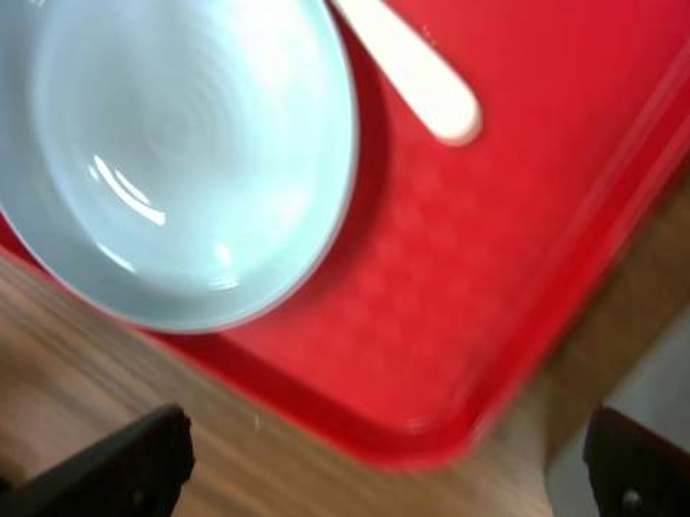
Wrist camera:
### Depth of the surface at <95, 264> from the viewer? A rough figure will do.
about 25 cm

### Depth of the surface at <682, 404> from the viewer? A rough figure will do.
about 17 cm

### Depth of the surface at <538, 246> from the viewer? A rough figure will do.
about 20 cm

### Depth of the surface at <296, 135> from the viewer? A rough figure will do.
about 21 cm

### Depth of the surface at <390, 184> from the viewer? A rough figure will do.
about 21 cm

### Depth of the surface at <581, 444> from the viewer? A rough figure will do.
about 21 cm

